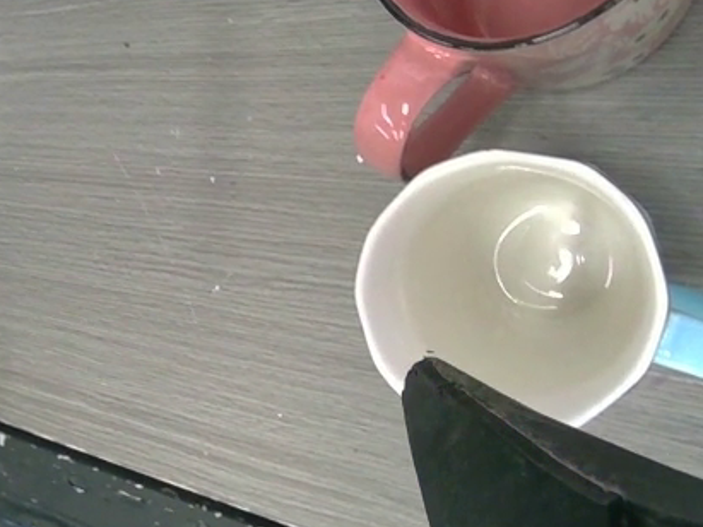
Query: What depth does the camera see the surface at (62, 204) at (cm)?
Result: It's 41.5 centimeters away.
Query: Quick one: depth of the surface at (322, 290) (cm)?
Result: The camera is 36.0 centimeters from the surface at (322, 290).
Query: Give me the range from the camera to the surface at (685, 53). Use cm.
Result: The surface at (685, 53) sits about 29.9 centimeters away.
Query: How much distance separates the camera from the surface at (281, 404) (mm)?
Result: 374 millimeters, roughly.
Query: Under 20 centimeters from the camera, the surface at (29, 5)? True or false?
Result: false
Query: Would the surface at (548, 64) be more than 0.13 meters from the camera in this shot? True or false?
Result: true
